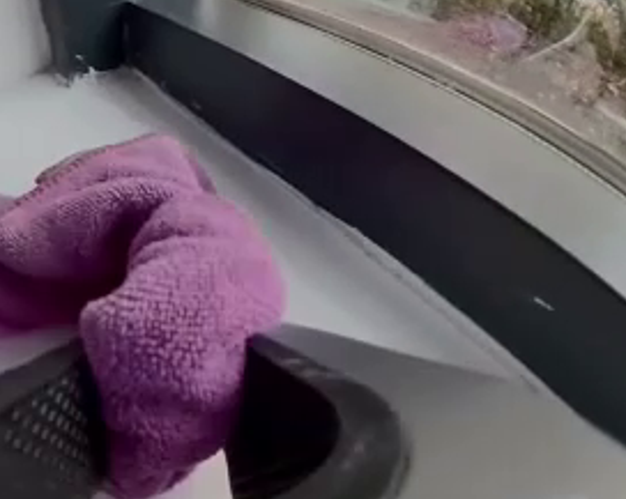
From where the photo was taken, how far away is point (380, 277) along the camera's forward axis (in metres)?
0.155

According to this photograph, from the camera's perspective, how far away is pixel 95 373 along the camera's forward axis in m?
0.068

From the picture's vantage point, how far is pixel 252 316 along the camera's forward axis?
7.7 cm

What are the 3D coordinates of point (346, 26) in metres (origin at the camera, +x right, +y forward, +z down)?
(0.028, 0.186, -0.128)

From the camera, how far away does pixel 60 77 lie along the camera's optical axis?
0.178m

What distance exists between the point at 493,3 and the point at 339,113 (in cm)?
11.0

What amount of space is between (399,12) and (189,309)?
0.197 metres

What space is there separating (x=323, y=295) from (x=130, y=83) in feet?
0.590

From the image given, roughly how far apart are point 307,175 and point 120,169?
84 mm

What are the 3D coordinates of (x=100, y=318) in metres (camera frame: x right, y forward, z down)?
(-0.041, 0.064, 0.016)

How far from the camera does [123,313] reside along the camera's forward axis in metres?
0.063

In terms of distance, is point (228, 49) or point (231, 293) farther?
point (228, 49)

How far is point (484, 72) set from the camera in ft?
0.564

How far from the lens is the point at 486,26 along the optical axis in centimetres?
16.0

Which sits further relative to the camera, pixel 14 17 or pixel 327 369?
pixel 14 17

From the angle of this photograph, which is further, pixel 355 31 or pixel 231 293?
pixel 355 31

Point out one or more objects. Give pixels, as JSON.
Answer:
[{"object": "cloth", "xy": [132, 274]}]

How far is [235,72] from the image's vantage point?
0.149 m
